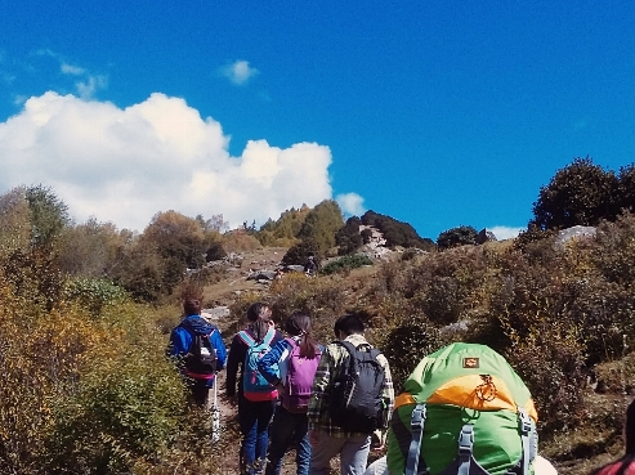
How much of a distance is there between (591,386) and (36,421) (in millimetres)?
6149

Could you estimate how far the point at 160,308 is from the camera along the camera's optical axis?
85.1 ft

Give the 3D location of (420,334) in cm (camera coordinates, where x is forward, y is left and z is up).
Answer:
(1072, -145, -136)

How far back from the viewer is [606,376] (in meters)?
7.65

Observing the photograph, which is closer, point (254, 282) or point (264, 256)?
point (254, 282)

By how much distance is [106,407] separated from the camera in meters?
8.33

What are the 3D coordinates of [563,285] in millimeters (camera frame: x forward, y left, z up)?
(9448, -3097, -603)

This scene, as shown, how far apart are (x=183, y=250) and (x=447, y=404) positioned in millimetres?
34803

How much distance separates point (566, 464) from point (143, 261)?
2695 centimetres

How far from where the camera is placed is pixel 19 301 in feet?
41.6

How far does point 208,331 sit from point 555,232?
826 centimetres

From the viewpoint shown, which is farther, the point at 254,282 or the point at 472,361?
the point at 254,282

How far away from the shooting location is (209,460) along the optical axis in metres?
7.40

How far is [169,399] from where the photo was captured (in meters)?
8.44

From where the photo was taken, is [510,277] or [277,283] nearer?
[510,277]

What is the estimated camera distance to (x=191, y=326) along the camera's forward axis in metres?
8.77

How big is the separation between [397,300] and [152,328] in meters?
6.40

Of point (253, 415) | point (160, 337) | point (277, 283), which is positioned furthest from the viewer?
point (277, 283)

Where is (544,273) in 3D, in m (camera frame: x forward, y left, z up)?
(10.31, -3.10, -0.50)

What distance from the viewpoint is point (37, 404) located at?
9.34 m

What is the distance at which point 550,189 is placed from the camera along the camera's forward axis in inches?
694

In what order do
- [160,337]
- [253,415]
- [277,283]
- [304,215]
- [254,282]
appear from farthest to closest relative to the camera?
[304,215], [254,282], [277,283], [160,337], [253,415]

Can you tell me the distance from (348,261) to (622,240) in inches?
646
